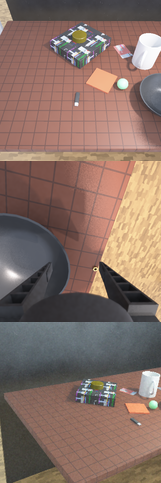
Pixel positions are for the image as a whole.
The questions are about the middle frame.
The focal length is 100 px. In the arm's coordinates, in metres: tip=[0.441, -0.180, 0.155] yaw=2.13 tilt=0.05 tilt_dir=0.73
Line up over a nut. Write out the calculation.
Nut: pixel (95, 269)
Going straight down, the gripper lands at: (75, 248)
Gap right in the picture ~ 0.046 m
Gap up in the picture ~ -0.050 m
Picture right, in the arm's axes = (cos(yaw), sin(yaw)) = (cos(2.13), sin(2.13)) = (-0.531, 0.848)
Picture up, in the arm's axes = (-sin(yaw), cos(yaw)) = (-0.848, -0.531)
Move = gap right * picture right + gap up * picture up = 0.046 * (-0.531, 0.848) + (-0.050) * (-0.848, -0.531) = (0.018, 0.066) m
Goal = tip + move = (0.441, -0.180) + (0.018, 0.066) = (0.459, -0.114) m
Distance to move = sqrt(0.018**2 + 0.066**2) = 0.068 m
Already lined up (within 0.02 m)? 0.068 >= 0.02, so no
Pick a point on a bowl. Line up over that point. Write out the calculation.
Bowl: pixel (13, 255)
Going straight down, the gripper lands at: (75, 248)
Gap right in the picture ~ -0.130 m
Gap up in the picture ~ -0.011 m
Picture right, in the arm's axes = (cos(yaw), sin(yaw)) = (cos(2.13), sin(2.13)) = (-0.531, 0.848)
Picture up, in the arm's axes = (-sin(yaw), cos(yaw)) = (-0.848, -0.531)
Move = gap right * picture right + gap up * picture up = -0.130 * (-0.531, 0.848) + (-0.011) * (-0.848, -0.531) = (0.078, -0.104) m
Goal = tip + move = (0.441, -0.180) + (0.078, -0.104) = (0.519, -0.284) m
Distance to move = sqrt(0.078**2 + (-0.104)**2) = 0.130 m
Already lined up (within 0.02 m)? 0.130 >= 0.02, so no
